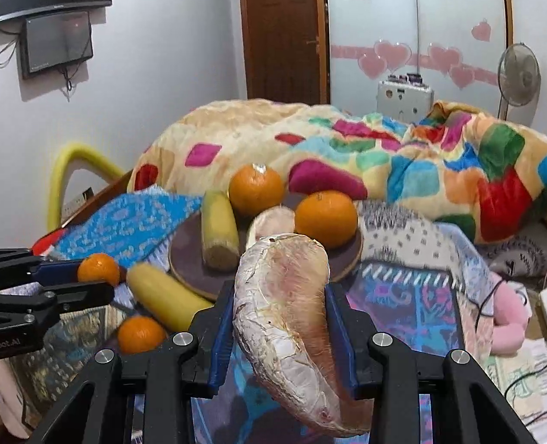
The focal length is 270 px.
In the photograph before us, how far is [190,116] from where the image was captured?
801 millimetres

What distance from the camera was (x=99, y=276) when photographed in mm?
150

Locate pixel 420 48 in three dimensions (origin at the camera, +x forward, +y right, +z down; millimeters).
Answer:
(1418, 1057, -1269)

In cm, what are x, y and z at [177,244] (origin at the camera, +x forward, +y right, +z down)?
(26.8, -10.1, 2.3)

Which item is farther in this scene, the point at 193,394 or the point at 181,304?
the point at 181,304

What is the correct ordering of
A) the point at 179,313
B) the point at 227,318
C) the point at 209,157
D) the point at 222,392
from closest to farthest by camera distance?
the point at 227,318, the point at 222,392, the point at 179,313, the point at 209,157

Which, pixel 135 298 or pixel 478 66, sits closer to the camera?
pixel 135 298

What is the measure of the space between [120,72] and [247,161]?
1277mm

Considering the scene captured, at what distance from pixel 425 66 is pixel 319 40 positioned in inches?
31.97

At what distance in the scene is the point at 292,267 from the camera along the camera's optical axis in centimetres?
11.8

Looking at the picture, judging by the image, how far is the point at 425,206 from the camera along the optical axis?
18.02 inches

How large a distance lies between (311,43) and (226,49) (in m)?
0.840

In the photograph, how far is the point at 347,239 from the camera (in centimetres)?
24.9

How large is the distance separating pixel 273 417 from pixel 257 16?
2.988 meters

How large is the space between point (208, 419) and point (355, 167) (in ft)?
1.721

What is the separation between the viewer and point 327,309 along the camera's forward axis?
104mm

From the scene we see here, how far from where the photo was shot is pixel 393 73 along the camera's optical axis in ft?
5.287

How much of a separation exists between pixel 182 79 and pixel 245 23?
3.671 ft

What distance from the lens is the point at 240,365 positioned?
16.7 centimetres

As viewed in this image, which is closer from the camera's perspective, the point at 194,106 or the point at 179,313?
the point at 179,313

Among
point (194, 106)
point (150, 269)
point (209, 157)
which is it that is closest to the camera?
point (150, 269)

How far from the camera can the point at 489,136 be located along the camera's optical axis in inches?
19.11

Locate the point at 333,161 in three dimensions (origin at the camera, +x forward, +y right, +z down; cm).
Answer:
(53.8, 12.4, -12.6)
